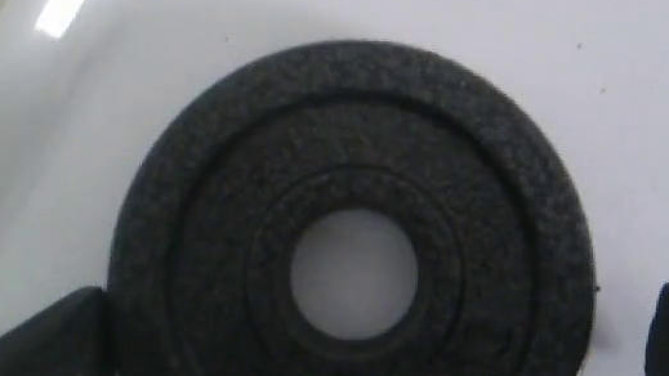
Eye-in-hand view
the black plate seen at <353, 272> lateral displacement: Left 0.6 cm
fingertips to the black plate seen at <353, 272> along approach axis: 0.9 cm
